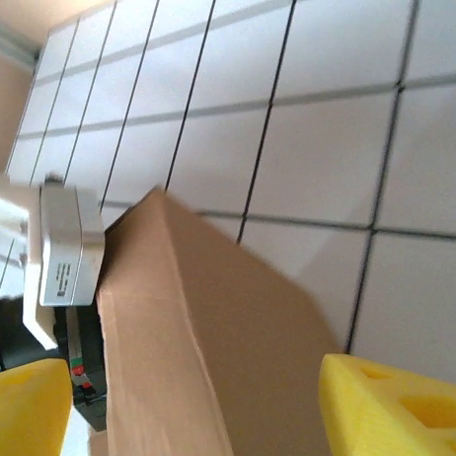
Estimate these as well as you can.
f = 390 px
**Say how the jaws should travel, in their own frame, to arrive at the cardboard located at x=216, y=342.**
0.4 in right, 1.1 in down and 1.7 in forward

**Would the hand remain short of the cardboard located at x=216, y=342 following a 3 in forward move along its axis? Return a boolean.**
false

